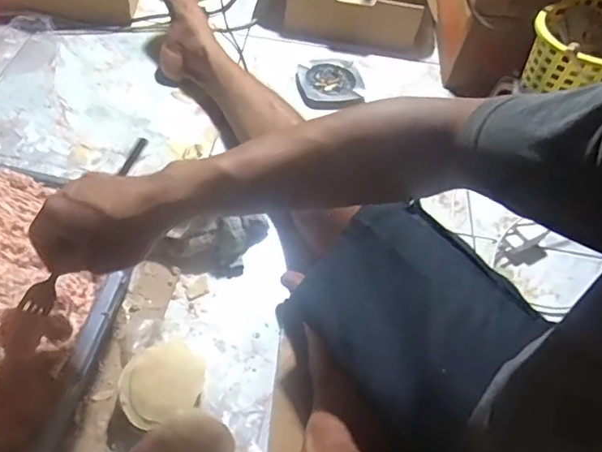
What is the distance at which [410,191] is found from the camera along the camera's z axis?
1.422ft

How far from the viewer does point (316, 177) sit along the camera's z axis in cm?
41.2

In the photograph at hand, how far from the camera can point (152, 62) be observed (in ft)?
3.003

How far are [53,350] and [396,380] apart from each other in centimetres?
32.4

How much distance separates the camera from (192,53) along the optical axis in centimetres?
85.3

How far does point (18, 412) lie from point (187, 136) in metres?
0.480

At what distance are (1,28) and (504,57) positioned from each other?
903 mm

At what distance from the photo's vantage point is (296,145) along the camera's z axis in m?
0.395

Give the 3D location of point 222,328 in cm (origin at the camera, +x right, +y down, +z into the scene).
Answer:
(-9.6, 12.1, 65.1)

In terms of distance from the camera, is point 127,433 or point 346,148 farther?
point 127,433

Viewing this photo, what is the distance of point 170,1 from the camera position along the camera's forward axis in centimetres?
87.0

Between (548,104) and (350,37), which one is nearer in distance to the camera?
(548,104)

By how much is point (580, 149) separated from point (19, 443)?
1.538ft

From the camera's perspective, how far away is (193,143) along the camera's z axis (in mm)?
810

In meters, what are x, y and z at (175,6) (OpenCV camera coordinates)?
(-0.215, -0.377, 0.861)

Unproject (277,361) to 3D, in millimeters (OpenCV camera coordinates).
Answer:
(-29, 156, 642)

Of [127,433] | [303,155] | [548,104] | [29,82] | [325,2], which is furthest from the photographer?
[325,2]

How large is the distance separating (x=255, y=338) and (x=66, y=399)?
234mm

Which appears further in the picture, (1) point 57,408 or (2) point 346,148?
(1) point 57,408

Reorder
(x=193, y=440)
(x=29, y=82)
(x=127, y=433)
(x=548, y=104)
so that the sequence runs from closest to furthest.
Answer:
(x=548, y=104) → (x=193, y=440) → (x=127, y=433) → (x=29, y=82)

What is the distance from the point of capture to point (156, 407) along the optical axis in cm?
53.4

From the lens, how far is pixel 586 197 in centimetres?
31.7

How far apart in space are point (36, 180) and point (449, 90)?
72.6cm
